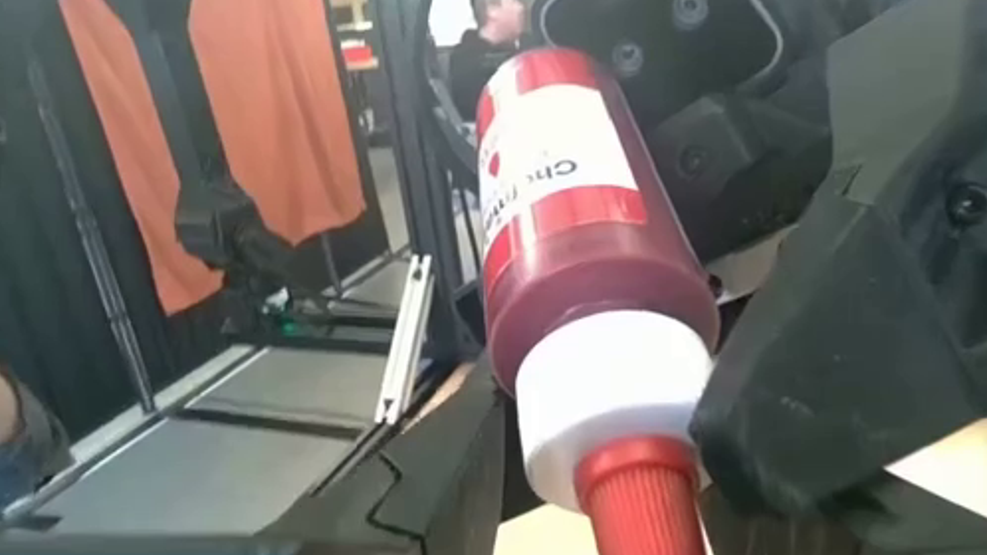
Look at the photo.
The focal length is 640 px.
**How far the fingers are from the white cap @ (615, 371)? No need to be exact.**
2 cm

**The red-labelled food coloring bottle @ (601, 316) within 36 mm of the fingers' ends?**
yes

